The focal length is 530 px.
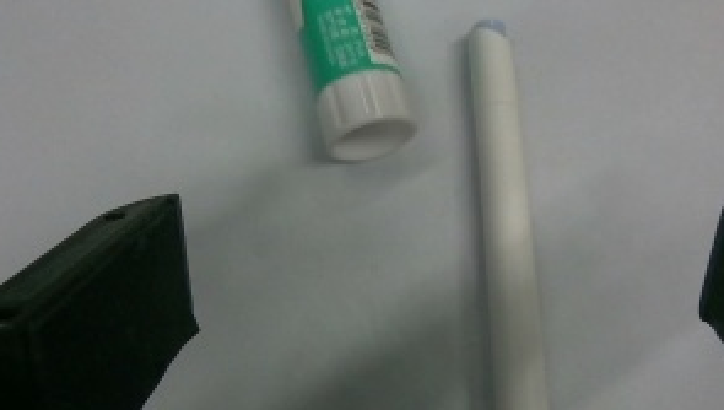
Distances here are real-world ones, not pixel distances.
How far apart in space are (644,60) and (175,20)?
0.148 meters

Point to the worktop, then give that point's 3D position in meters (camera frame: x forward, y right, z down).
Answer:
(60, 60), at (0.169, -0.093, -0.045)

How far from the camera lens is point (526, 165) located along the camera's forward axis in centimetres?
15.2

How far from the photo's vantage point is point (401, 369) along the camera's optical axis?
13.8 cm

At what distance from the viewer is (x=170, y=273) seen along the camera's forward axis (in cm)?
8.4

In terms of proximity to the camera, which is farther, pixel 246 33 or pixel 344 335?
pixel 246 33

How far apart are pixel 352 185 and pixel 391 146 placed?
0.016 meters

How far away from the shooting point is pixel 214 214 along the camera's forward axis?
5.99 inches

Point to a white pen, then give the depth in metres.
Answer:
[511, 271], 0.135 metres

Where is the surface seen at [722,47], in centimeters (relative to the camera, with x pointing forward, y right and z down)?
(15.9, 11.4, -5.0)

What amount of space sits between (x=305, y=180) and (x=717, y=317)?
105mm

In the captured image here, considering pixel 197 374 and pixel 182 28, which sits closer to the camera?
pixel 197 374

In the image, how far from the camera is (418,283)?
0.472 ft

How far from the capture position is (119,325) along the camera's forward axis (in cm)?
7.2

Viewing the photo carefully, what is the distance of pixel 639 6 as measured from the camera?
0.165 meters

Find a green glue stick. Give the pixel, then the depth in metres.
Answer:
[337,18], 0.140 metres

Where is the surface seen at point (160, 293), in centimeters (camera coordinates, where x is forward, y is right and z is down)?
(8.2, -3.0, 1.3)

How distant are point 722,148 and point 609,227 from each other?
0.044 m

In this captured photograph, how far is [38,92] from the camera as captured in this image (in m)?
0.166

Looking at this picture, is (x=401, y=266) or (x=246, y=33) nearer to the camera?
(x=401, y=266)
